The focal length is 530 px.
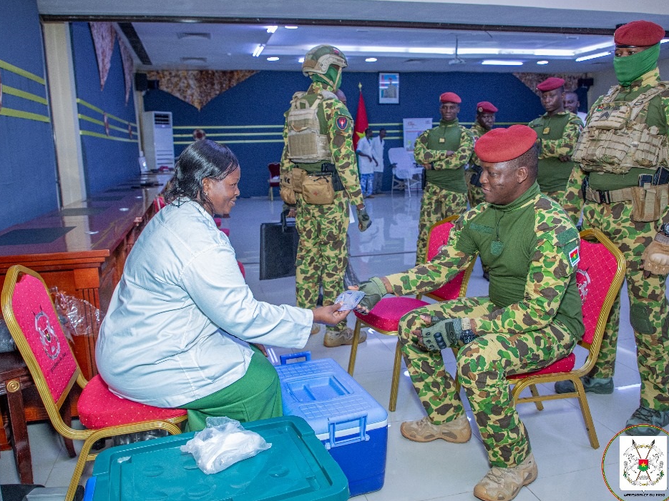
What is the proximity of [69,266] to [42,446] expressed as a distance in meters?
0.76

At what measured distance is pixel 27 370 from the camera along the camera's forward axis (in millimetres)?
1844

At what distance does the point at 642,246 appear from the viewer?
7.43 ft

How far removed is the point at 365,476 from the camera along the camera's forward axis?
1.82m

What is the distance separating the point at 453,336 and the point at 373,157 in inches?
387

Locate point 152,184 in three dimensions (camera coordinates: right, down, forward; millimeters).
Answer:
(-2034, -742, 5852)

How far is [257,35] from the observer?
7338 mm

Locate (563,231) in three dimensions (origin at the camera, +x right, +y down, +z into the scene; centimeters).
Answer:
(77, -6, 181)

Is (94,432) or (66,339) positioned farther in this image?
(66,339)

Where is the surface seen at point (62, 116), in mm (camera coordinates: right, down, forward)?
(-2148, -1057, 4119)

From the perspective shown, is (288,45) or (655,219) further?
(288,45)

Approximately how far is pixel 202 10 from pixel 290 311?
3141 millimetres

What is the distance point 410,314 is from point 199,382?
96 cm

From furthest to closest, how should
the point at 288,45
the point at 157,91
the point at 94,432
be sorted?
the point at 157,91
the point at 288,45
the point at 94,432

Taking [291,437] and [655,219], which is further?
[655,219]

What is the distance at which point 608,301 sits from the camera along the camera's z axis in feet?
6.47

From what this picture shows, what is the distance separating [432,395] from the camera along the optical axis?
84.8 inches

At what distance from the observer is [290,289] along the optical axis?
447cm

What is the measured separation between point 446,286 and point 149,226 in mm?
1518

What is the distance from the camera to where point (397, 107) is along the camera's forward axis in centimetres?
1241

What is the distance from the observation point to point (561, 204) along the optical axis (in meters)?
2.82

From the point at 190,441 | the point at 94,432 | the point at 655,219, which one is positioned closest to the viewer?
the point at 190,441

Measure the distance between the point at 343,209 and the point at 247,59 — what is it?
7473 millimetres
